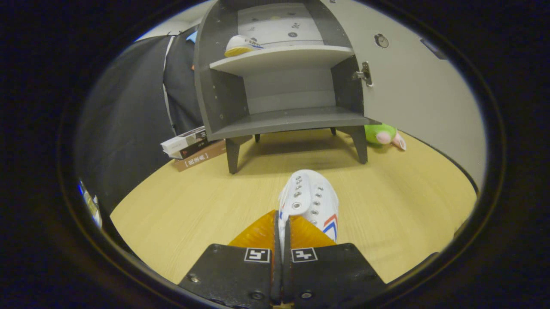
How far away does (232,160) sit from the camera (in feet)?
1.152

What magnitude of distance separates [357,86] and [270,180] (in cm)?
33.5

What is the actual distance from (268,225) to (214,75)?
15.63 inches

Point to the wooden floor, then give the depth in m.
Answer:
[193, 206], 0.246 m

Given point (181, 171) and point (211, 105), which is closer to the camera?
point (211, 105)

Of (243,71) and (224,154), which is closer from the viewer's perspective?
(243,71)

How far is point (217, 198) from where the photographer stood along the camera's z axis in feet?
0.892

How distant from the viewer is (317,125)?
0.258 metres

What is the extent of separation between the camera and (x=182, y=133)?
806 millimetres

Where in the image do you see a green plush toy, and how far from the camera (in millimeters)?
(383, 135), 313 millimeters

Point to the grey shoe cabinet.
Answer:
[283,116]

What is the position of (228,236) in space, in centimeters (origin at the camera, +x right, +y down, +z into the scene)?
(-8.1, 14.8, 17.3)

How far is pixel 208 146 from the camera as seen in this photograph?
19.83 inches

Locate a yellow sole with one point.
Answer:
(237, 51)

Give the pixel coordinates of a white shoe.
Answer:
(310, 198)

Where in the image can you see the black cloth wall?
(129,111)

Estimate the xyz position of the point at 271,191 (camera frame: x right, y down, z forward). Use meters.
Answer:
(-0.015, 0.084, 0.278)

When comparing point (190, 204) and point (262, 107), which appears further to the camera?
point (262, 107)

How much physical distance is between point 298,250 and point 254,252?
0.028 meters

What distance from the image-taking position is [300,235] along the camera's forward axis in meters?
0.096

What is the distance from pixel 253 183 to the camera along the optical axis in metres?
0.309

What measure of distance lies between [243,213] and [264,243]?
15.4cm

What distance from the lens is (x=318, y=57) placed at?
26.3 cm
